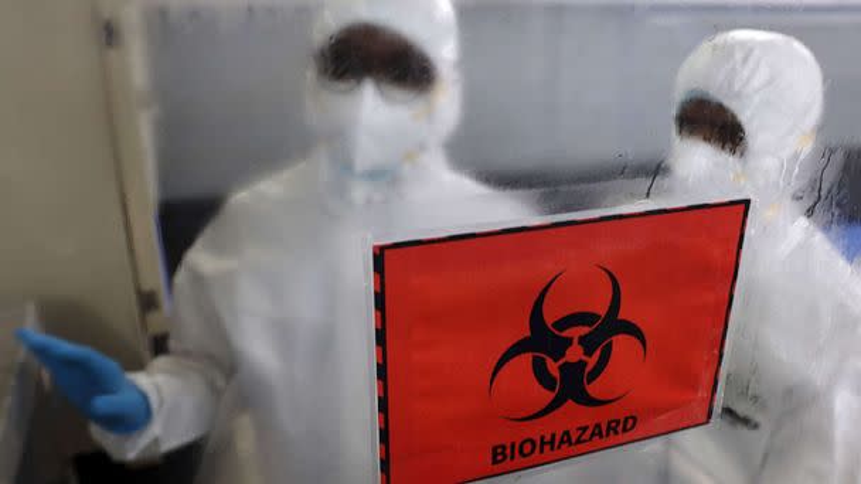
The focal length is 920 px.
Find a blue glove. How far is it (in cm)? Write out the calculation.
Pixel: (91, 382)
Edges: (19, 330), (146, 425)
Apparent size = sqrt((146 - 19)**2 + (425 - 330)**2) = 159 px
True size ~ 20.0 cm
Depth = focal length * true size / apparent size = 920 * 20.0 / 159 = 115.7 cm
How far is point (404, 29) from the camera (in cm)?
108.5
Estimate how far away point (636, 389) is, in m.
1.324
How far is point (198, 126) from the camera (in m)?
1.064
